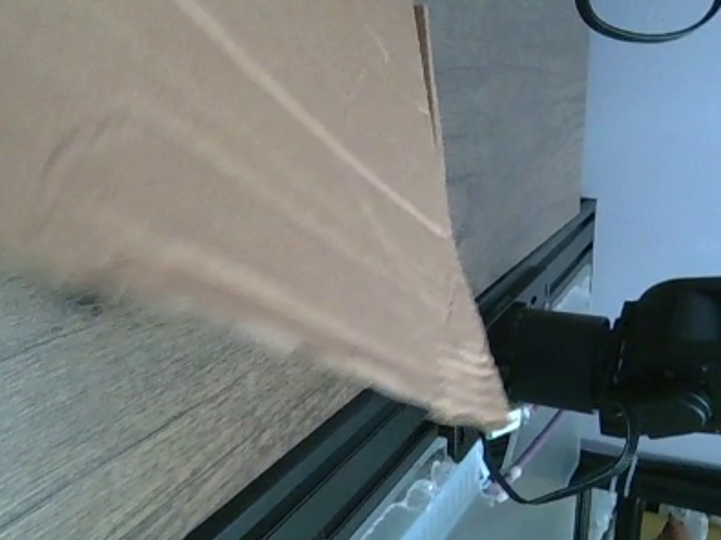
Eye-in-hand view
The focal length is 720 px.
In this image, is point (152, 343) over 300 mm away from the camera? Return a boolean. false
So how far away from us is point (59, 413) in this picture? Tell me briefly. 171 mm.
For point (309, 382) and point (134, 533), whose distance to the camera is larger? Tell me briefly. Point (309, 382) is deeper.
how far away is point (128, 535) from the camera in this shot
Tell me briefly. I'd estimate 197 mm.
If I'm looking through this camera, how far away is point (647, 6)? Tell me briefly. Depth: 677 mm.
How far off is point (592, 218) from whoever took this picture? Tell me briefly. Estimated at 734 mm.
